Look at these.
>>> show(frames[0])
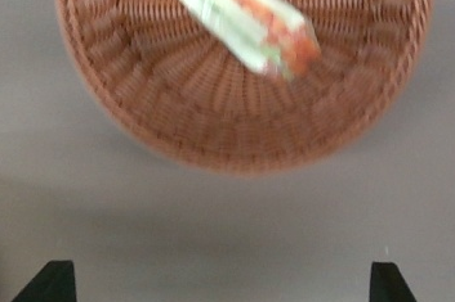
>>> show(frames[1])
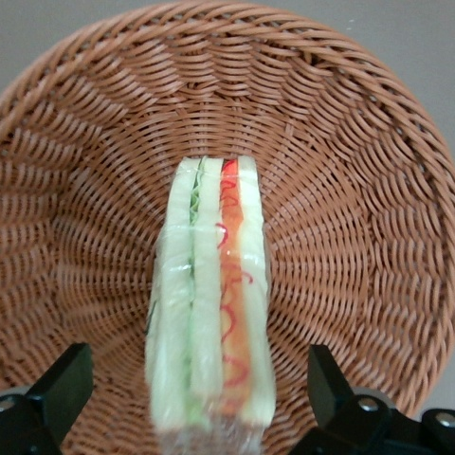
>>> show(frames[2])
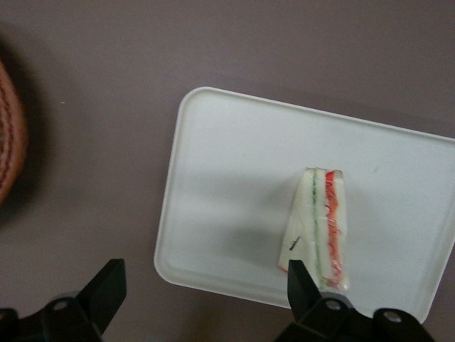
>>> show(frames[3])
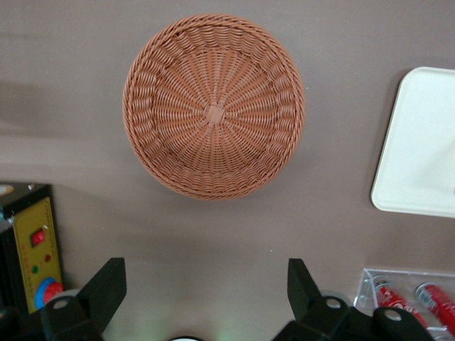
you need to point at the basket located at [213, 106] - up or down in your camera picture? up
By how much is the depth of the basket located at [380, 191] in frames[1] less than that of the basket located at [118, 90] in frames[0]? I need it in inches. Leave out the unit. 7.7
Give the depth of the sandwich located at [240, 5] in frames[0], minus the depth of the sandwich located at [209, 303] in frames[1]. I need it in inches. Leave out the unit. 7.3
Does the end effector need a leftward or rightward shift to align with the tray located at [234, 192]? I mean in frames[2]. right
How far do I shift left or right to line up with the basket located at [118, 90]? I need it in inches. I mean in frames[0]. left by 4.3
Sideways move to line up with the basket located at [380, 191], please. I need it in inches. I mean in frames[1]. right by 4.2
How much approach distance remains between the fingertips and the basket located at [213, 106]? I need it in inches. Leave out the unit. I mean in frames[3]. 13.5
